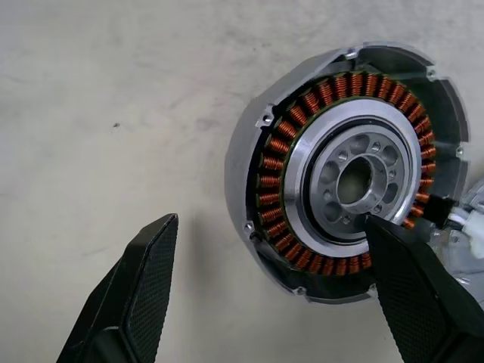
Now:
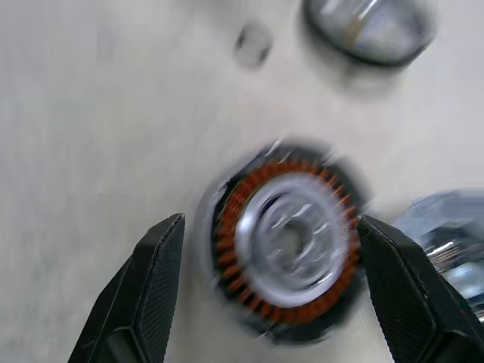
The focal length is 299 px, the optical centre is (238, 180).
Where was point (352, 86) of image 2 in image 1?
out of view
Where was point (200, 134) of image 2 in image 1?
out of view
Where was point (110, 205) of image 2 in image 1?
out of view
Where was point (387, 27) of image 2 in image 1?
out of view
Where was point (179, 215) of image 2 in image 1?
on the gripper
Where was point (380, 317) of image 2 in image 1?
on the gripper
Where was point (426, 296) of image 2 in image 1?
on the gripper
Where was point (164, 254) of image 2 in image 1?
on the gripper
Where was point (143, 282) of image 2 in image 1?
on the gripper
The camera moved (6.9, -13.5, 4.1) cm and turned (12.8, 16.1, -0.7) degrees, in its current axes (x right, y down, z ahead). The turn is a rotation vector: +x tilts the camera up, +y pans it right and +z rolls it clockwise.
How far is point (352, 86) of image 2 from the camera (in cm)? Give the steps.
Same point in image 1: out of view, so can't triangulate
Estimated depth ~ 19.1 cm
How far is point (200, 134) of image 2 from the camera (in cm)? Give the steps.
Same point in image 1: out of view, so can't triangulate
Estimated depth ~ 14.6 cm
